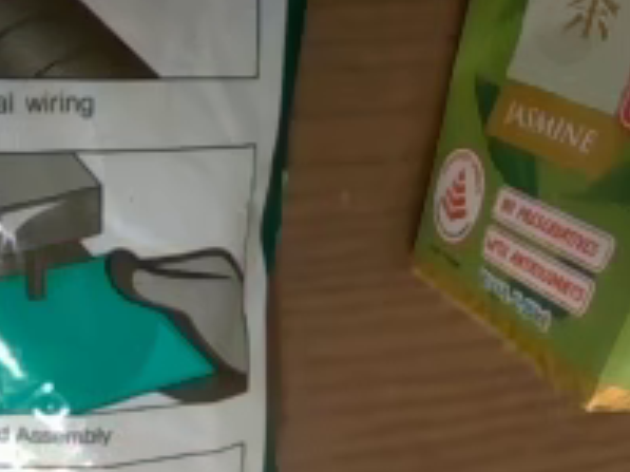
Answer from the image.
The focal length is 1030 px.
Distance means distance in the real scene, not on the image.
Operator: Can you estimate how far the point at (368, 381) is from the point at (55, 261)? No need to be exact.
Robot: roughly 0.07 m
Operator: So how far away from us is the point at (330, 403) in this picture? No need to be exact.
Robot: roughly 0.18 m
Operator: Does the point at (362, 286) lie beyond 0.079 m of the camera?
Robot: yes
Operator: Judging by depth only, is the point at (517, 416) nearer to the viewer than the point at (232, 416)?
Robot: no
